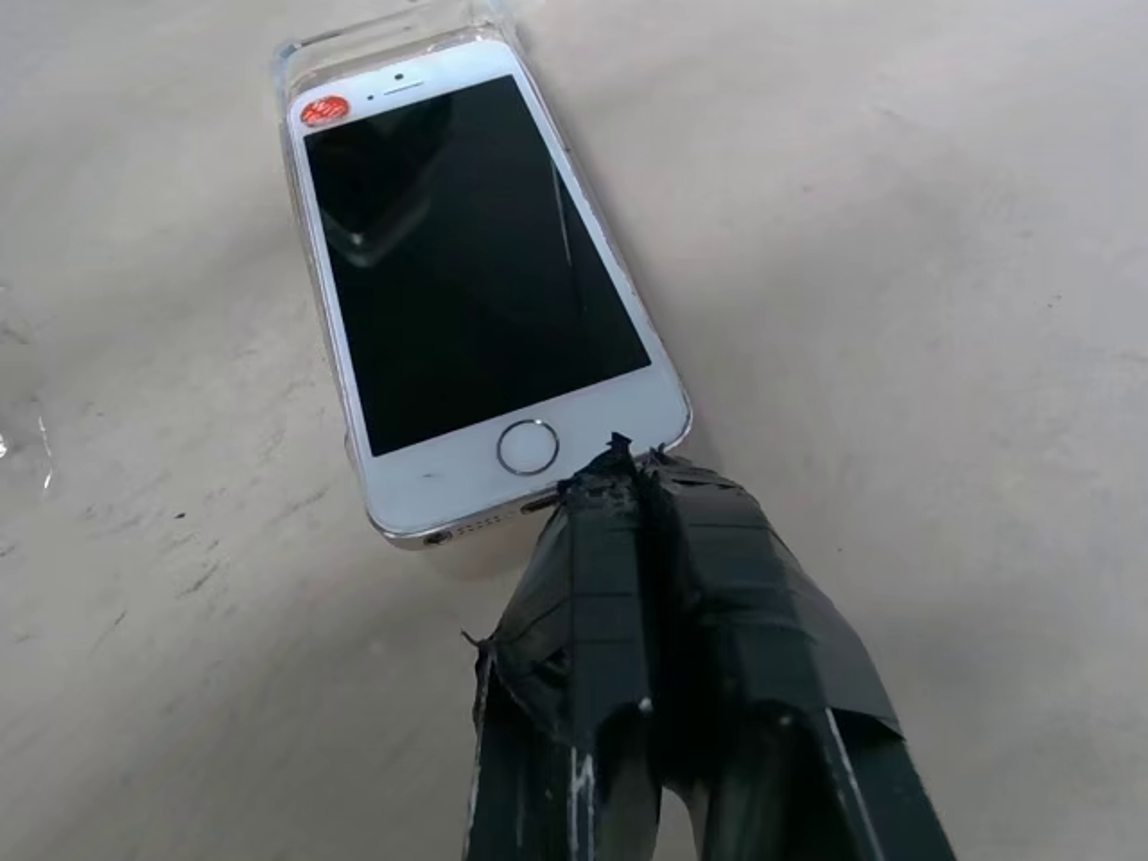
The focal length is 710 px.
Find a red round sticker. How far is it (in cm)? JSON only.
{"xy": [329, 108], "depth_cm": 16.2}
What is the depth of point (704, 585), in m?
0.064
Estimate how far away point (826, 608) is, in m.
0.066
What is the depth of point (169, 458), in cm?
13.6
